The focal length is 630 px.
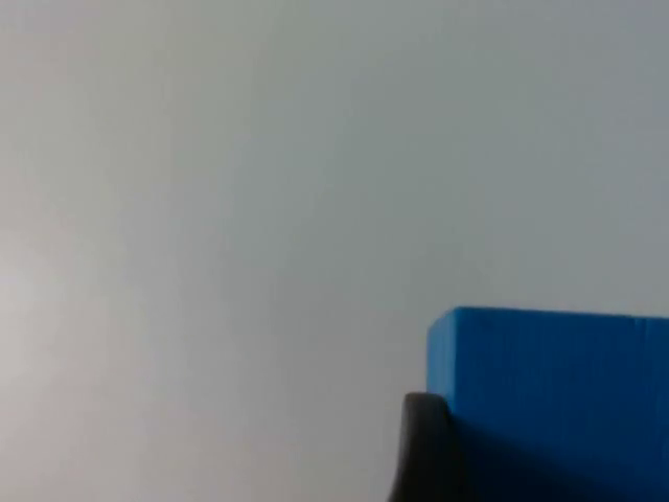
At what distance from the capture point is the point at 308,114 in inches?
11.22

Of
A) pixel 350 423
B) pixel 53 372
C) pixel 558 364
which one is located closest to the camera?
pixel 558 364

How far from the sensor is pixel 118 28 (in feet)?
1.03

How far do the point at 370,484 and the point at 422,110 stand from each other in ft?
0.51

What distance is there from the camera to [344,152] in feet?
0.91

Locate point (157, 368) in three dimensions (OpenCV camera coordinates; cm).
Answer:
(-7.5, 4.3, 27.4)

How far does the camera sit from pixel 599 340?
0.353 feet

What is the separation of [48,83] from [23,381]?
14.4cm

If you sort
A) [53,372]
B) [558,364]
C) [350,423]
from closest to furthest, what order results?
1. [558,364]
2. [350,423]
3. [53,372]

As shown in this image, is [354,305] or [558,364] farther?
[354,305]

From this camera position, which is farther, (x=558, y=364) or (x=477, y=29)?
(x=477, y=29)

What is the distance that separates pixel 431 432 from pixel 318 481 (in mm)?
164

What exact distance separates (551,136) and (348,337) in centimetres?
11.7

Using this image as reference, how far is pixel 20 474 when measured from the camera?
0.900ft

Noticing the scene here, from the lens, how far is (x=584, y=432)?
104 mm

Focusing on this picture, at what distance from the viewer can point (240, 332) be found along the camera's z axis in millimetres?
271

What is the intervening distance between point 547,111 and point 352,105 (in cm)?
8.2

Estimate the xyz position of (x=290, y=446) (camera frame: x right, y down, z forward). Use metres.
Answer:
(-0.017, 0.071, 0.257)

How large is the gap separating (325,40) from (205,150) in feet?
0.24

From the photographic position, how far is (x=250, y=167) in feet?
0.94

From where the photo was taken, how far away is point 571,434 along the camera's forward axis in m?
0.10

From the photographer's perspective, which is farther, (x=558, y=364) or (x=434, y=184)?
(x=434, y=184)

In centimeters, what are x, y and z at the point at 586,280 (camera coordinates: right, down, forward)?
(9.8, 0.4, 24.9)
